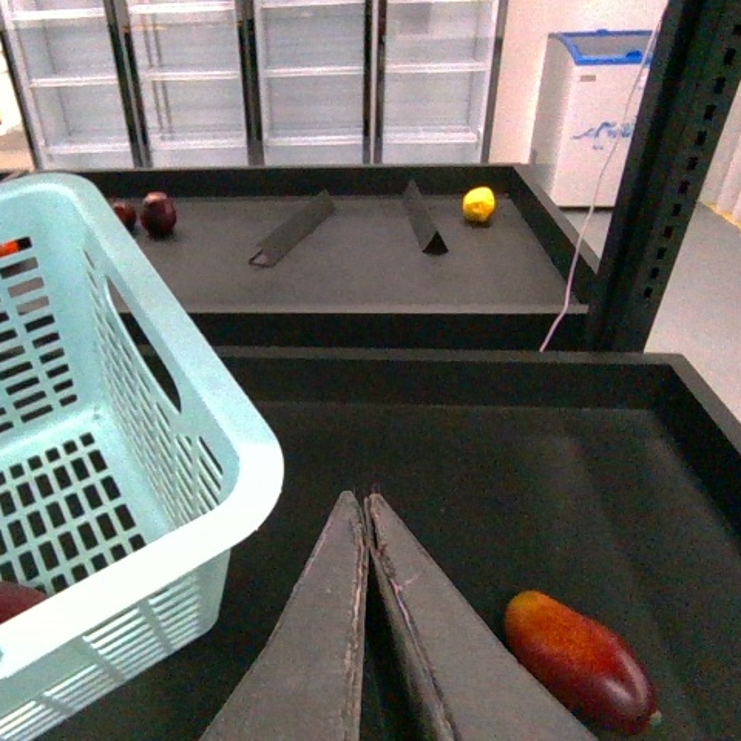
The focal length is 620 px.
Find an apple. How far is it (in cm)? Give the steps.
Position in the image: (158, 204)
Edges: (159, 192), (159, 236)
Size in the image = 236 - 192 = 44 px
Real size: about 9.4 cm
Distance from the camera = focal length * real size / size in the image = 620 * 9.4 / 44 = 132.5 cm
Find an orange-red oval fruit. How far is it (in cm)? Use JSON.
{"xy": [579, 659], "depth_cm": 45.8}
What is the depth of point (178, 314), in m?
0.299
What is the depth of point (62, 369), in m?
0.461
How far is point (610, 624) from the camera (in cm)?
52.7
